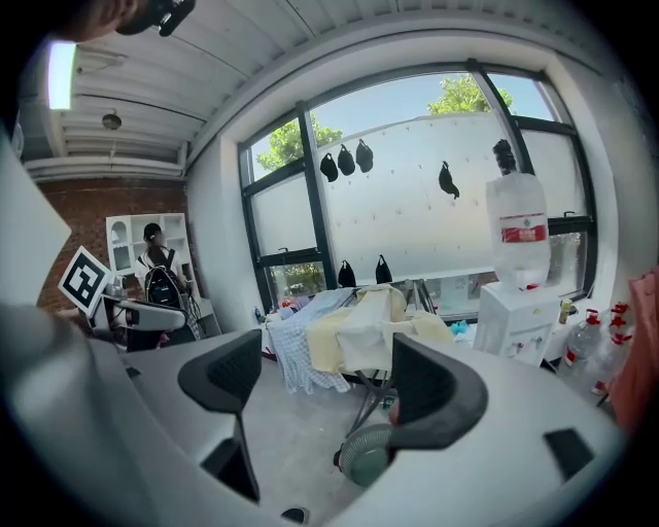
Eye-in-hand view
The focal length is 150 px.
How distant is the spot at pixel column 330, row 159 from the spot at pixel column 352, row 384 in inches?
74.8
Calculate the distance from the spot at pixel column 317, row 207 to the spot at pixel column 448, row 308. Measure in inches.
53.7
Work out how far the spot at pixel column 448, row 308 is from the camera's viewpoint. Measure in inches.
41.3
